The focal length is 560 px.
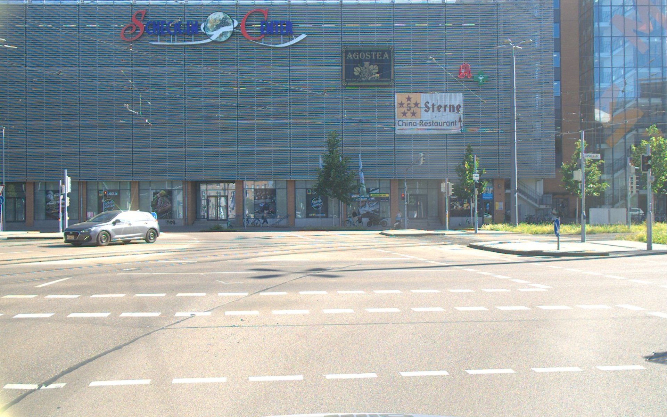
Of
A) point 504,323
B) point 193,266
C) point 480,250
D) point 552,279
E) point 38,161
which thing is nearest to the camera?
point 504,323

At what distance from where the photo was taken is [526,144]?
59975 millimetres

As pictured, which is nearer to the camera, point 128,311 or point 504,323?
point 504,323

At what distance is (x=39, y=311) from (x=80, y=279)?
398 centimetres

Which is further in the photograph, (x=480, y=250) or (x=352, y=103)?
(x=352, y=103)

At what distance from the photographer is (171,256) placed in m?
17.5

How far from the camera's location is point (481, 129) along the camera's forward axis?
191ft

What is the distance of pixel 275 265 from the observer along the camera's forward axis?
14.5 m

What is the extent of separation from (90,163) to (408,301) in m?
55.6

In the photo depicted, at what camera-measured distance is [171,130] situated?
57.4 meters

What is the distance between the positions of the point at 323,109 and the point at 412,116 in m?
9.18

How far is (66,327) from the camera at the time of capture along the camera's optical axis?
7.02 meters

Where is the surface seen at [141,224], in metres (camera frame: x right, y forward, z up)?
(-8.90, 25.29, -0.82)

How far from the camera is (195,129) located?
57722 millimetres

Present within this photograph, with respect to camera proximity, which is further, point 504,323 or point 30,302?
point 30,302

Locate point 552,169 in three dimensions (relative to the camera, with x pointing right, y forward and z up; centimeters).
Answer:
(2434, 6379, 387)

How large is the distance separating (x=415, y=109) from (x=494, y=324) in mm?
51792

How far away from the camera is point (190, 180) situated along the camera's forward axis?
188 feet

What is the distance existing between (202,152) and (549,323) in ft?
174

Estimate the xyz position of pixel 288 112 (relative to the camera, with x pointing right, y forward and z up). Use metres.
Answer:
(-5.20, 57.78, 9.09)

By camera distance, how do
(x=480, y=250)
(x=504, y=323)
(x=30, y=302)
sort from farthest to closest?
(x=480, y=250)
(x=30, y=302)
(x=504, y=323)

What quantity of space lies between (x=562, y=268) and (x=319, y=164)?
4299 centimetres

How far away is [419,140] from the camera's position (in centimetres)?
5768
